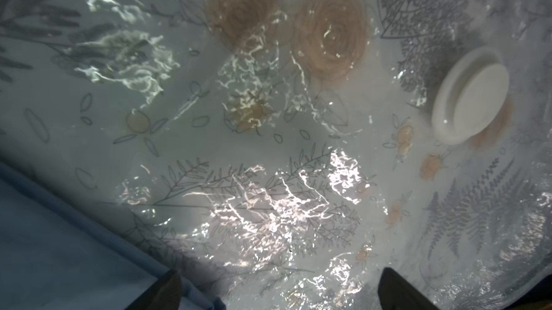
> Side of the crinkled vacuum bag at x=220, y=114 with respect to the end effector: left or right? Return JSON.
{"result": "left"}
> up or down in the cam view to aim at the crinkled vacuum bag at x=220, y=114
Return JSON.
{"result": "up"}
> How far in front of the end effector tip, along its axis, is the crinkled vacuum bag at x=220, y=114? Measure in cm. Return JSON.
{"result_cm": 3.5}
